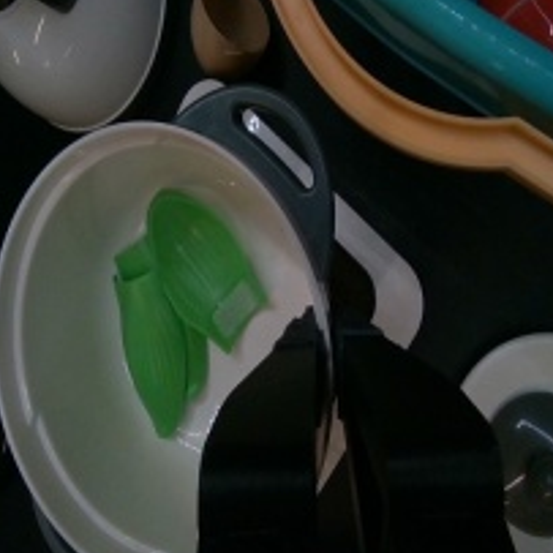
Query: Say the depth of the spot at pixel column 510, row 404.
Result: The depth is 21.0 cm.
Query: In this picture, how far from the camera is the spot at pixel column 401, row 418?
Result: 7.7 cm, roughly.
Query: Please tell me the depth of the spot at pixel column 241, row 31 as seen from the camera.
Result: I'd say 23.3 cm.
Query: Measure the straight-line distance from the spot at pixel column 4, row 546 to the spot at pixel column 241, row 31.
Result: The distance is about 33.4 cm.
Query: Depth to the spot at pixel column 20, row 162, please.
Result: The spot at pixel column 20, row 162 sits about 32.4 cm away.
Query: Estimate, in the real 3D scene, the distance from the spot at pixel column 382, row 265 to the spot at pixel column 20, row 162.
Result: Roughly 27.4 cm in a straight line.
